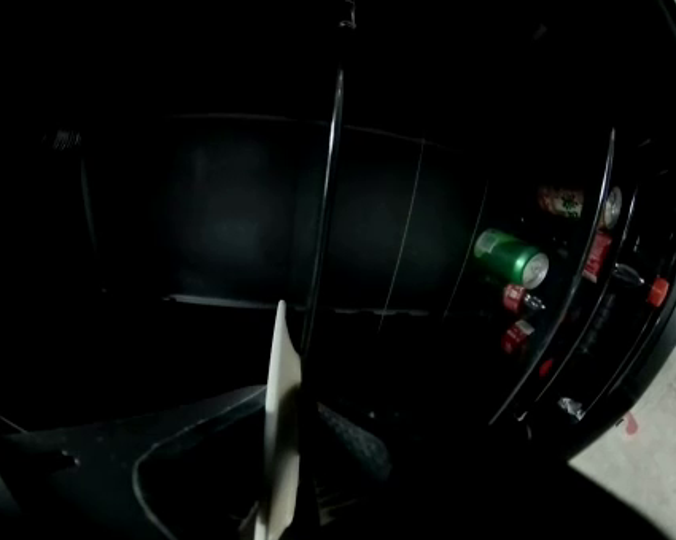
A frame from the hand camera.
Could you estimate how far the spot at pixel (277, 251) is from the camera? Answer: about 33.1 centimetres
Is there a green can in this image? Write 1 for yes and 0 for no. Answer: 1
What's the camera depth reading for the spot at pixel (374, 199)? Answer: about 33.2 centimetres
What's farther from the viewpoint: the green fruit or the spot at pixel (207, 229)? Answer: I don't see the green fruit anywhere in the frame.
